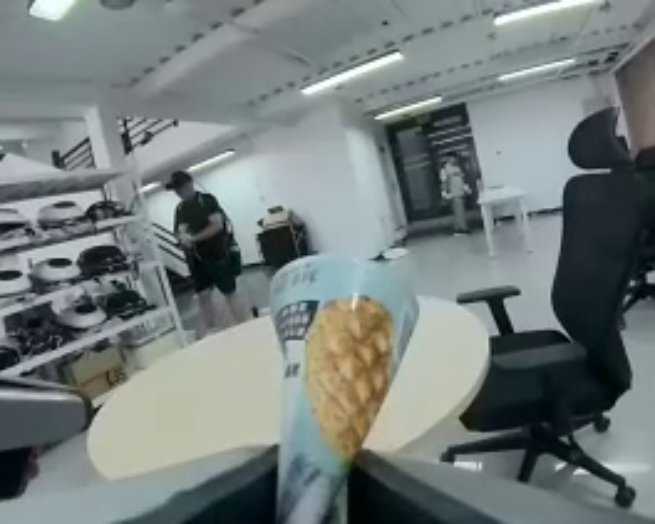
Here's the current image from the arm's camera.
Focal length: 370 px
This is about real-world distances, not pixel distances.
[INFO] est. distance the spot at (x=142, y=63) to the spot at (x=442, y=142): 152.1 inches
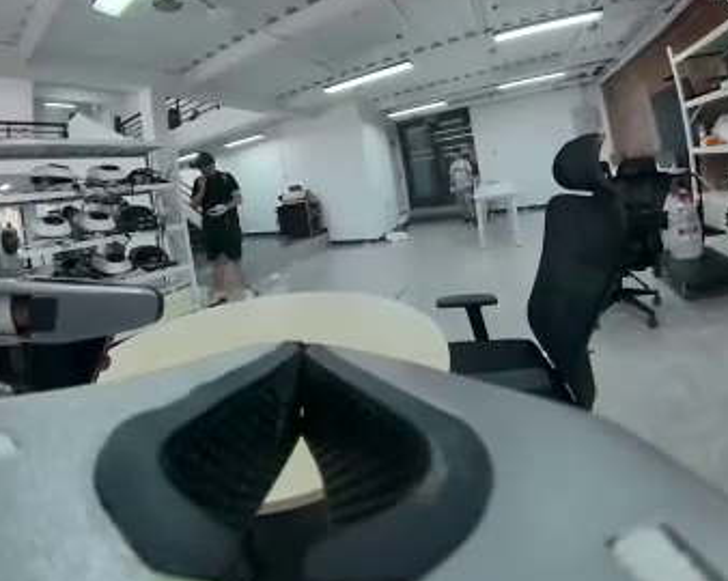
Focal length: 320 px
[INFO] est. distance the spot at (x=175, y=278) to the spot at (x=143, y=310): 122.6 inches
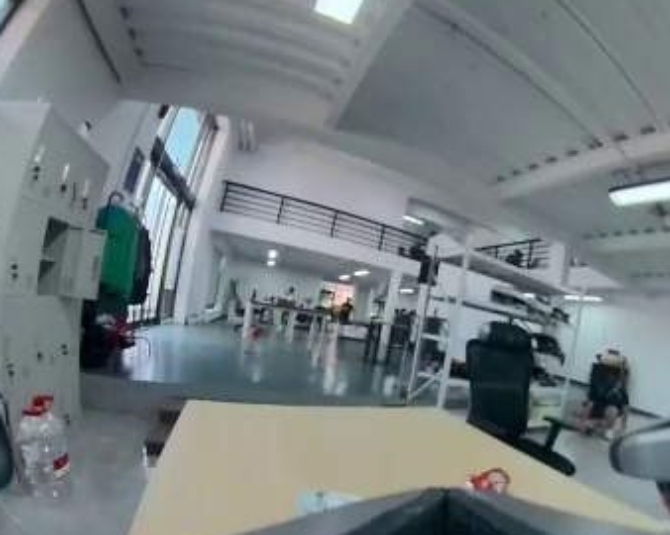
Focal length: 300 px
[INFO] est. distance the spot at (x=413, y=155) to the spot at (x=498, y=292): 61.4 inches
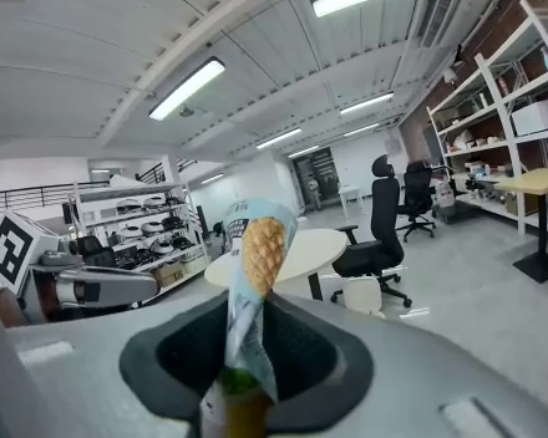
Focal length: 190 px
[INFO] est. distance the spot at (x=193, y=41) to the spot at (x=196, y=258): 119.9 inches
